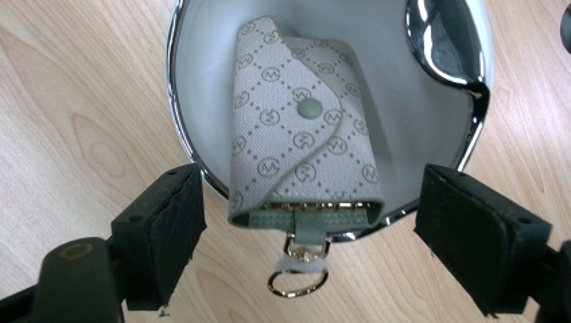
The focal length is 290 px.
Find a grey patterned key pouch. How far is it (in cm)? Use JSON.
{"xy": [306, 193], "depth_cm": 11.2}
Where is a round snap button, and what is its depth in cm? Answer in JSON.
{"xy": [310, 106], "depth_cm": 12.5}
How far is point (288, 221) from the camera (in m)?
0.12
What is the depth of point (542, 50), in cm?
25.0
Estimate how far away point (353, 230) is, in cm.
12.4
